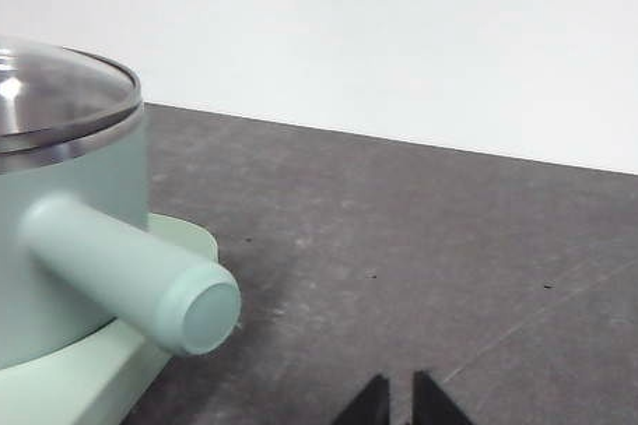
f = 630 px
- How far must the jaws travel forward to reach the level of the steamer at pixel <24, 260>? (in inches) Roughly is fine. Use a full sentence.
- Moving straight along its axis, the tool tip reaches the level of the steamer at pixel <24, 260> after 4 in.
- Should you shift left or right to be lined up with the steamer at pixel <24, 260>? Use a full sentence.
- In this image, the steamer at pixel <24, 260> sits on the gripper's left.
